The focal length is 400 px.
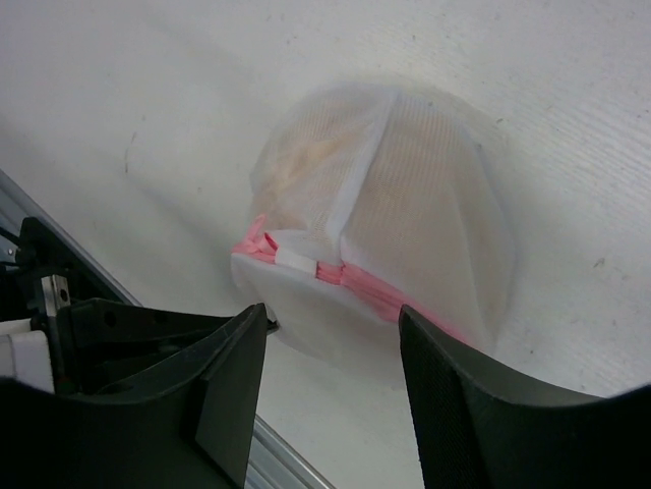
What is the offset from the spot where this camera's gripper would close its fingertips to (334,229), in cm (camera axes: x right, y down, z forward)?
(0.2, -2.8, 3.6)

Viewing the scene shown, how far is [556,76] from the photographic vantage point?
22.3 cm

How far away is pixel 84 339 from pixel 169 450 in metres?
0.143

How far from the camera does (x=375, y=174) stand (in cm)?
20.4

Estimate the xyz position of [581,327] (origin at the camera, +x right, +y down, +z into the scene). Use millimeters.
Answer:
(149, 46, 238)

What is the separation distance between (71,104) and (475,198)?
41.4 centimetres

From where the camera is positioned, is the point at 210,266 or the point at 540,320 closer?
the point at 540,320

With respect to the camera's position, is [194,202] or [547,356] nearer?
[547,356]

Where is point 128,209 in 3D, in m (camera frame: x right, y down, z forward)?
(-0.205, -0.042, 0.398)

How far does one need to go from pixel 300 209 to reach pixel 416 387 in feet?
0.377

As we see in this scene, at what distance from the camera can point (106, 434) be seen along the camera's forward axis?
4.8 centimetres

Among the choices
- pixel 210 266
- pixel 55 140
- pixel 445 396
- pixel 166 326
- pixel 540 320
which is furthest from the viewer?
pixel 55 140

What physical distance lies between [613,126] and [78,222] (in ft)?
1.604

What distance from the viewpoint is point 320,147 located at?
0.232m

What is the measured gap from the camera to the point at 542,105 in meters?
0.229

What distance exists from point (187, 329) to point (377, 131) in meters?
0.150

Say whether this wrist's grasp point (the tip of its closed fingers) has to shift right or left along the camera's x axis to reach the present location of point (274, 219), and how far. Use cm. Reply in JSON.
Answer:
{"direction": "left", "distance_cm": 3.0}

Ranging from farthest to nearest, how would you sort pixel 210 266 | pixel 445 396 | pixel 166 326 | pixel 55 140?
pixel 55 140
pixel 210 266
pixel 166 326
pixel 445 396

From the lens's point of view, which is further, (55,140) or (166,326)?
(55,140)

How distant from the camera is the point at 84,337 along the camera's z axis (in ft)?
0.579

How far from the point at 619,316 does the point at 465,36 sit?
0.189 m

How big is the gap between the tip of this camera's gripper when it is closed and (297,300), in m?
0.053

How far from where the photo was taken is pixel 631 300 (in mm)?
225

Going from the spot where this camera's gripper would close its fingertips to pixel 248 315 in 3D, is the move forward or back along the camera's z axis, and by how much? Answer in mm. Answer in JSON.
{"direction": "back", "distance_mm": 21}

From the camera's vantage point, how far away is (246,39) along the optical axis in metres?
0.307

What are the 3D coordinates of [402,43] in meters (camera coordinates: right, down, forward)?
(0.044, -0.134, 0.257)

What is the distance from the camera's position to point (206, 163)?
34.4 centimetres
